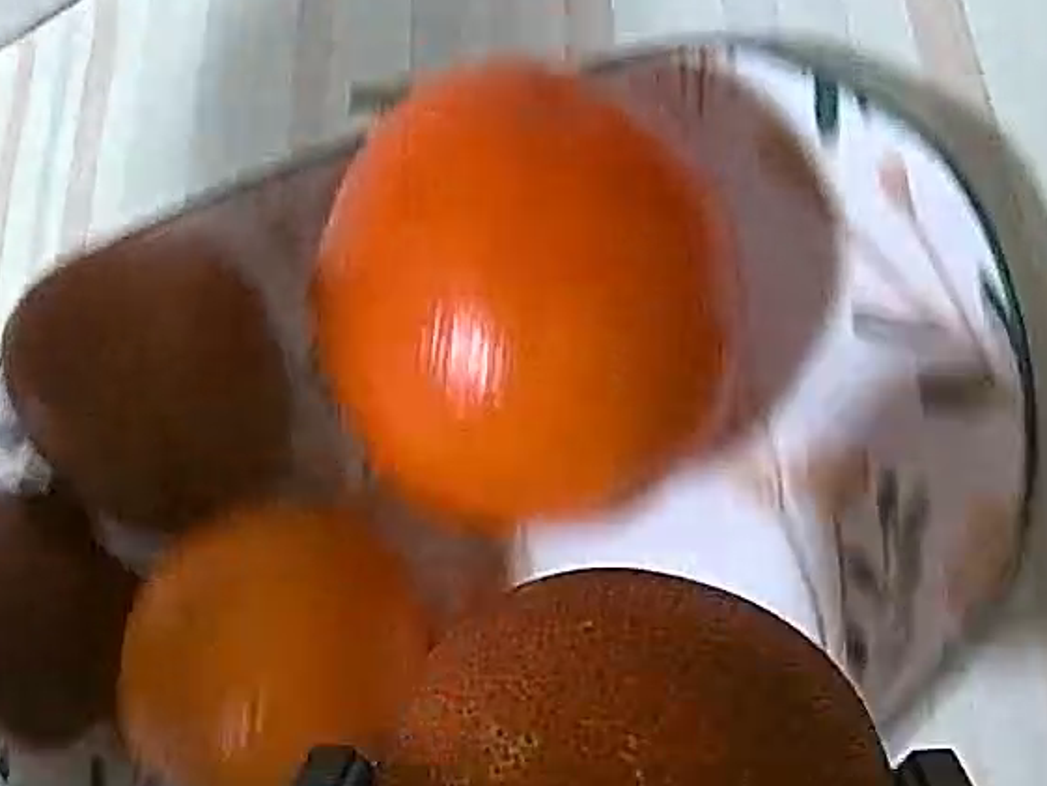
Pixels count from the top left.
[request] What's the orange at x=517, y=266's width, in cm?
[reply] Something like 6.9 centimeters.
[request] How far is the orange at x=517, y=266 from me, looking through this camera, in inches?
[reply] Looks like 6.7 inches.
